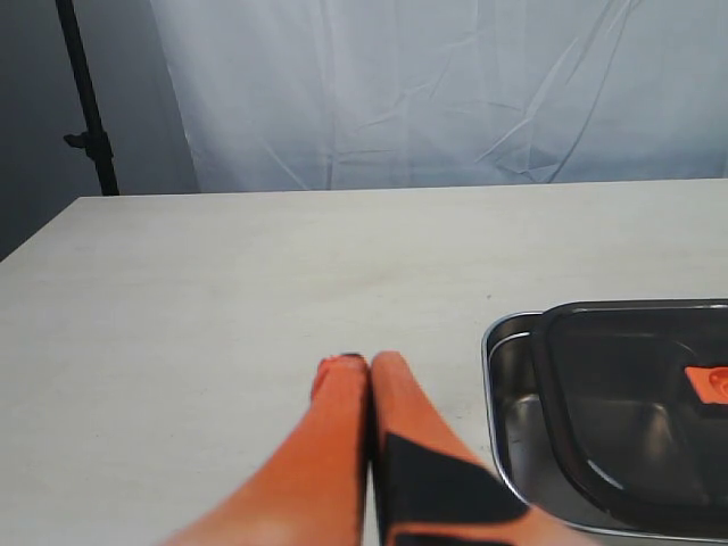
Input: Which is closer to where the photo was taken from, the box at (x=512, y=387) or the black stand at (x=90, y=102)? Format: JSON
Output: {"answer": "box"}
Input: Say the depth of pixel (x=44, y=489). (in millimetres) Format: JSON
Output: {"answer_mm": 341}
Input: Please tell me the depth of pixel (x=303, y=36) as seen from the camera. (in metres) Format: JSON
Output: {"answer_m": 0.677}
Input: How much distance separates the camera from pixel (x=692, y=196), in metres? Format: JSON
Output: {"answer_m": 0.625}
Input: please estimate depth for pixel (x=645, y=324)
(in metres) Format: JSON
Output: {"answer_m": 0.363}
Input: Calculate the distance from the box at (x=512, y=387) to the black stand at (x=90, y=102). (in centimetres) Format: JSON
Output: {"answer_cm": 59.6}
